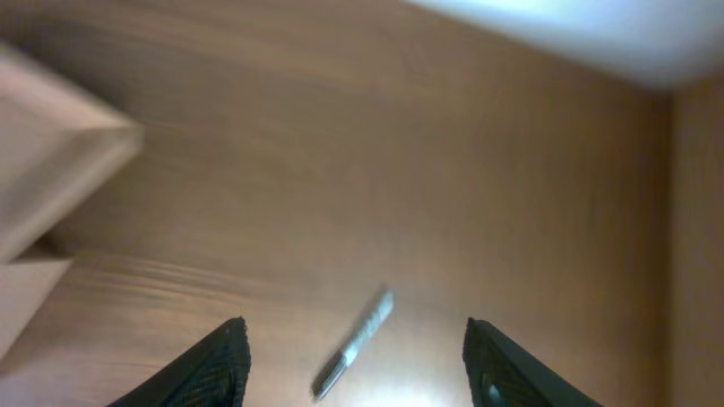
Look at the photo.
The extra depth of the point at (626,295) over the point at (48,214) is 9 inches.
Seen from the camera, of the point at (610,199) and the point at (52,207) the further one is the point at (610,199).
Seen from the camera, the point at (694,127) lies at a depth of 23 inches.
The point at (181,67) is at a depth of 16 inches.
The Euclidean distance from the point at (181,67) to the point at (52,207) measures 8 inches.
The scene depth at the point at (253,344) is 16 inches.
